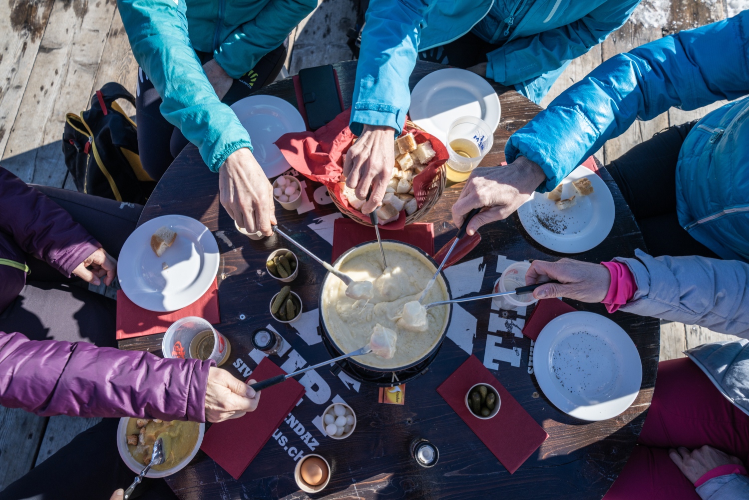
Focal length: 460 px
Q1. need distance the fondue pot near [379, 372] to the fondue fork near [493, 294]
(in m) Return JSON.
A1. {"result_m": 0.239}

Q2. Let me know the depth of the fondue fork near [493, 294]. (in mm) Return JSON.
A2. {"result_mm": 799}

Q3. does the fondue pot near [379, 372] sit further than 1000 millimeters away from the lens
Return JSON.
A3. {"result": false}

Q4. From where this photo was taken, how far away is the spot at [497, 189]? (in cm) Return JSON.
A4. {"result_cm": 81.7}

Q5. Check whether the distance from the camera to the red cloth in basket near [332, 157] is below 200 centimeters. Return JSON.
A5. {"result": true}

